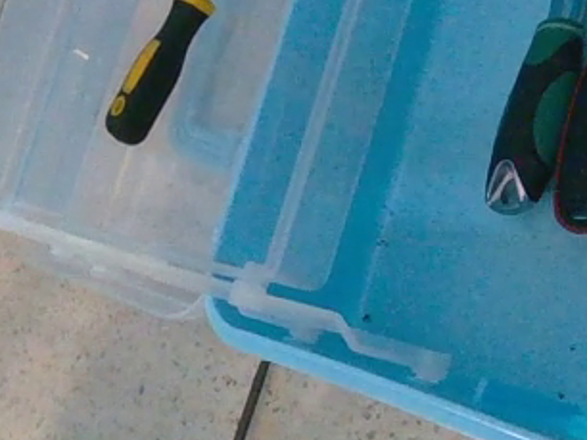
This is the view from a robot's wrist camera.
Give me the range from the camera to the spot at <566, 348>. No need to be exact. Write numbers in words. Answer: Twenty-three centimetres
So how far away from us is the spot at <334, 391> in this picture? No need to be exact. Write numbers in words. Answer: Twenty-nine centimetres
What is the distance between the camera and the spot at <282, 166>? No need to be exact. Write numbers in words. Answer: Twenty-five centimetres
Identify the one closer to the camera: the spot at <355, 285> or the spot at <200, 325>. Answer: The spot at <355, 285>
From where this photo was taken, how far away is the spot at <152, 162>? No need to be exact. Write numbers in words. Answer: Forty-one centimetres
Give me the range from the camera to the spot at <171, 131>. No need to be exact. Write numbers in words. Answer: Forty-one centimetres
